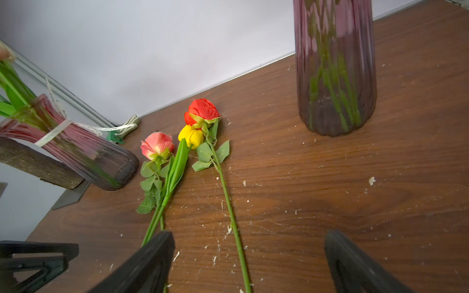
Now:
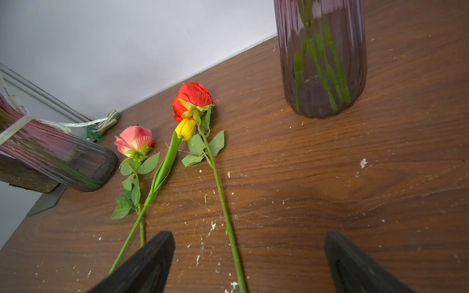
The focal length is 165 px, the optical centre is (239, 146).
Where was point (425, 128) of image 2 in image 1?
[431, 152]
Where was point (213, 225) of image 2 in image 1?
[229, 229]
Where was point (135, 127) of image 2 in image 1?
[159, 133]
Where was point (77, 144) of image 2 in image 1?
[105, 146]
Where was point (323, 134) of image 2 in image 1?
[334, 151]
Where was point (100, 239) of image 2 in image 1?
[121, 235]
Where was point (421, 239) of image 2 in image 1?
[424, 254]
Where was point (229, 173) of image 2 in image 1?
[244, 181]
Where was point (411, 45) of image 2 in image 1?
[420, 73]
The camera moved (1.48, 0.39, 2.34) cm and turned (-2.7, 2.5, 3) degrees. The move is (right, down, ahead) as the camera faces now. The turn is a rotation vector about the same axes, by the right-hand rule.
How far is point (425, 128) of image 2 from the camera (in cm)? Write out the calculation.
In image 1: (431, 152)
Lens distortion: small
Without the rotation = (431, 152) rotated by (2.7, -2.5, -3) degrees = (415, 135)
Parallax in x = 415 − 425 = -10 px
Pixels from centre = 415 − 239 = 176 px
Depth = (focal length × move right − pixels from centre × move ahead) ÷ parallax = (165 × 1.48 − 176 × 2.34) ÷ (-10) = (244.2 − 411.84) ÷ (-10) = -167.64 ÷ (-10) = 16.8 cm
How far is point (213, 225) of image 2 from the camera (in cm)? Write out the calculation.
In image 1: (229, 229)
Lens distortion: small, but non-square pixels can throw off triangulation
Depth ≈ 21.4 cm
